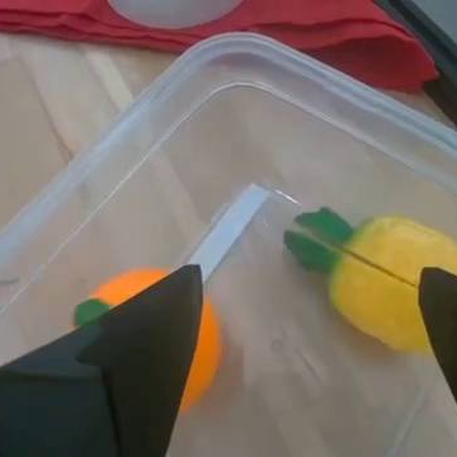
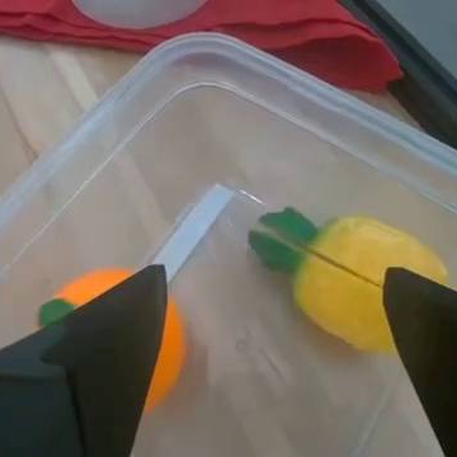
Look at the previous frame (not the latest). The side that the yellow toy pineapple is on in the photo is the right.
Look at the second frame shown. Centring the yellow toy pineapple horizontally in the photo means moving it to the left.
